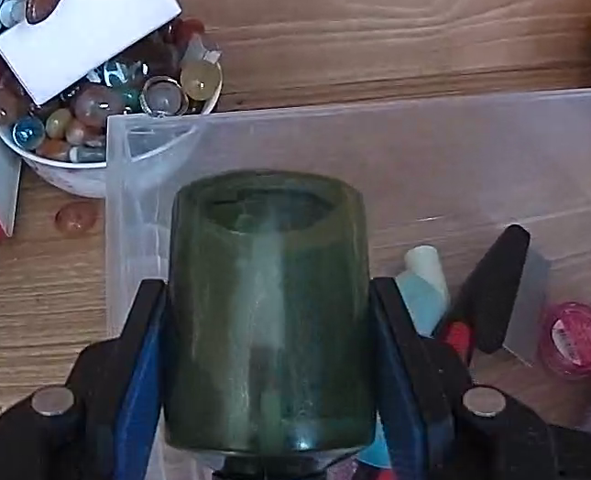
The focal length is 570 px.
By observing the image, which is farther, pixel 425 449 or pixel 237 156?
pixel 237 156

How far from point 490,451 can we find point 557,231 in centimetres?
23.5

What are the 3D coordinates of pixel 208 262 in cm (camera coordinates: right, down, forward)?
(-1.5, 0.4, 9.8)

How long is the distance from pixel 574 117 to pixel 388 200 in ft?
0.329

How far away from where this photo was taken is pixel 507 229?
256mm

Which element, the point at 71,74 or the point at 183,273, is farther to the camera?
the point at 71,74

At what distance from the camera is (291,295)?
97mm

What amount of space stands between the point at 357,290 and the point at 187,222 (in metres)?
0.035

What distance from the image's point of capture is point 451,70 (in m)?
0.358

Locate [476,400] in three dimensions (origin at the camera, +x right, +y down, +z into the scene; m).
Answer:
(0.028, 0.026, 0.083)

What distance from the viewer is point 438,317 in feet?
0.649

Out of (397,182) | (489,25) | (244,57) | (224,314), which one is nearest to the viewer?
(224,314)

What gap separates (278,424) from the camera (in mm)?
91

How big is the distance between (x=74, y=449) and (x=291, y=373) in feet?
0.124

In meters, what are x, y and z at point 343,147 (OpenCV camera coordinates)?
(0.019, -0.037, 0.223)

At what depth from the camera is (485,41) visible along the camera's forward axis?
1.145ft

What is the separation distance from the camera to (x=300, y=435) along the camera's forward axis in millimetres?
91

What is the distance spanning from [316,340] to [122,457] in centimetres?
3.9

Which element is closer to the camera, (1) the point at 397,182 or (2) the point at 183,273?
(2) the point at 183,273

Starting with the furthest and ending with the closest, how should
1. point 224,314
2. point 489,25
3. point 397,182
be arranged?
point 489,25 → point 397,182 → point 224,314

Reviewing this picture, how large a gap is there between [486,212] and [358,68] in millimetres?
124

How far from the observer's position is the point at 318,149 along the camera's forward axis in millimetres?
221

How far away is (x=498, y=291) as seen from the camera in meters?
0.224
